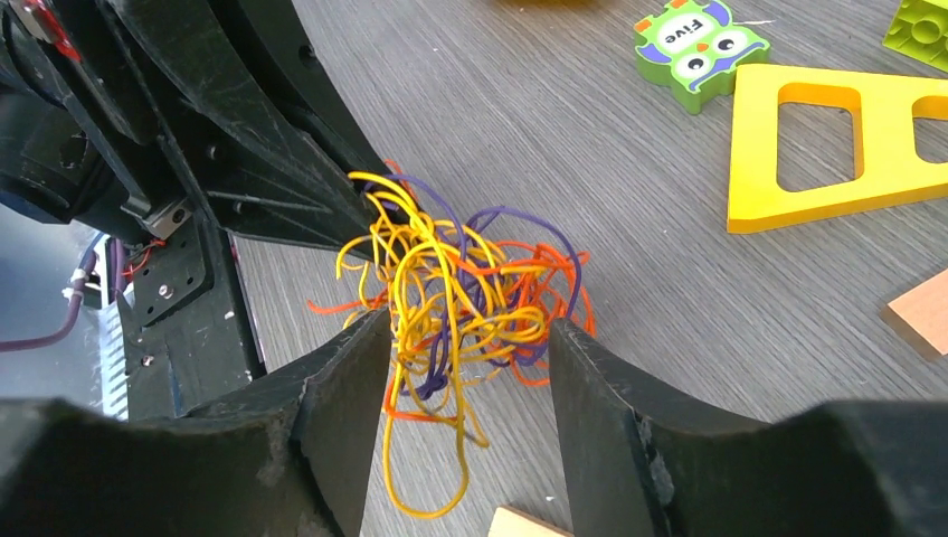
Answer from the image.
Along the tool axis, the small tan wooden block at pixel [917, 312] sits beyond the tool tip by 27 mm.
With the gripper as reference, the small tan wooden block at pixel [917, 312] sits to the right.
